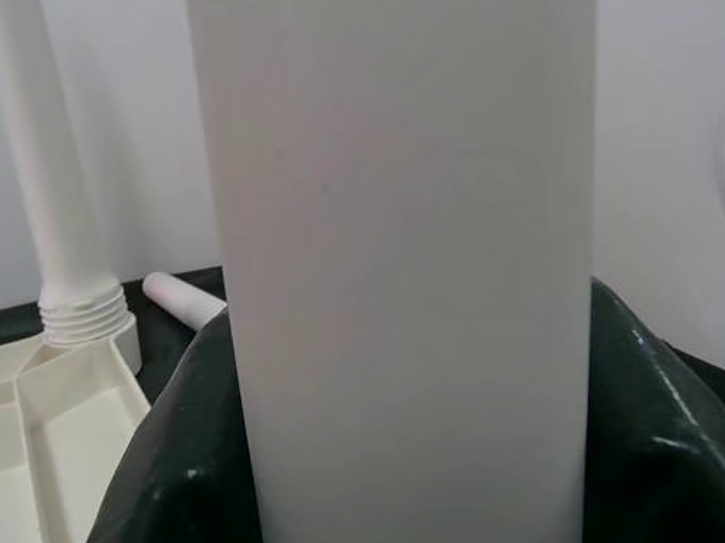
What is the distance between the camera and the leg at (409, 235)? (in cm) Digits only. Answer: 5.4
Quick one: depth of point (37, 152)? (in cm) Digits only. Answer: 32.5
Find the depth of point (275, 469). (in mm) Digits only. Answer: 60
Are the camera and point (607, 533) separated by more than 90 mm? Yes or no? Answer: no
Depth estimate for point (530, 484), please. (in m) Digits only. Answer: 0.059
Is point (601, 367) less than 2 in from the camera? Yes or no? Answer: no
